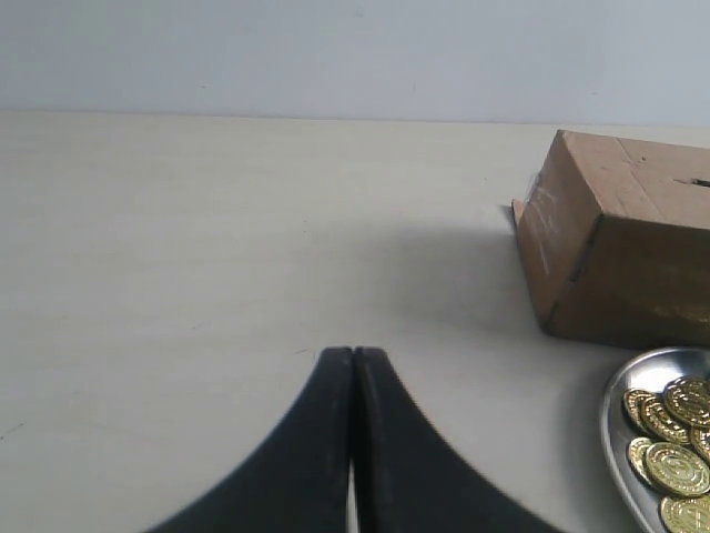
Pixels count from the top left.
The box at pixel <621, 238> is at a depth of 33.8 centimeters.
The camera sees the point at <464, 473> at a depth of 7.2 centimeters.
The direct distance between the point at <88, 17> and the box at pixel <621, 238> works out to 54.2 centimeters.
